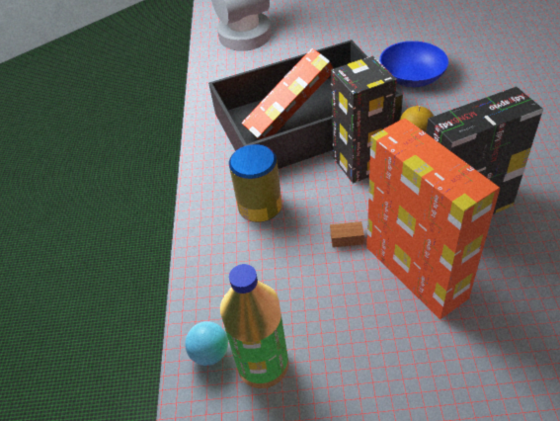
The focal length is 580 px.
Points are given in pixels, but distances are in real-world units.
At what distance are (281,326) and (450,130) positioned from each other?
0.338m

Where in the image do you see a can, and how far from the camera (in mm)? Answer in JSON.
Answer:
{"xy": [256, 183], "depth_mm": 883}

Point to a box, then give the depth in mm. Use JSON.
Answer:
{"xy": [427, 215], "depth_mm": 706}

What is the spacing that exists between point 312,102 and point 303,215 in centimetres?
29.3

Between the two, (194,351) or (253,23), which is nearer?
(194,351)

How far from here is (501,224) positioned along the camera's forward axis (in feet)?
2.978

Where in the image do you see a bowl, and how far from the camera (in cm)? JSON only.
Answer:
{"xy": [414, 62], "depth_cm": 119.9}

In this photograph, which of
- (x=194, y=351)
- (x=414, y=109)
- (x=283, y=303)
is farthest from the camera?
(x=414, y=109)

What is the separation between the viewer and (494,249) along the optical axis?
0.878m

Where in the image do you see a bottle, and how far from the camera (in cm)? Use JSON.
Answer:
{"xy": [255, 328], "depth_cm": 65.8}

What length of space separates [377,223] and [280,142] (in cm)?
25.2

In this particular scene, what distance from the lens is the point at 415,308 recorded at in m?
0.823

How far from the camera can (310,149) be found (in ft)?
3.381

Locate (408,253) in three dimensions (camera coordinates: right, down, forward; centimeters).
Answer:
(17.6, 5.9, 79.3)

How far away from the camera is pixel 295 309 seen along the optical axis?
2.756ft

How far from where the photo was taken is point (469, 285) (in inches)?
31.15

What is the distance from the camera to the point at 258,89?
3.748 feet

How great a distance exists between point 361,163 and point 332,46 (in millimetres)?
300

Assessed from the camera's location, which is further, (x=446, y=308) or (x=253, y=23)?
(x=253, y=23)

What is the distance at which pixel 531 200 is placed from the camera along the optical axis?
36.83 inches

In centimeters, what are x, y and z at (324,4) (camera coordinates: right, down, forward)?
(10.7, -49.6, 139.3)
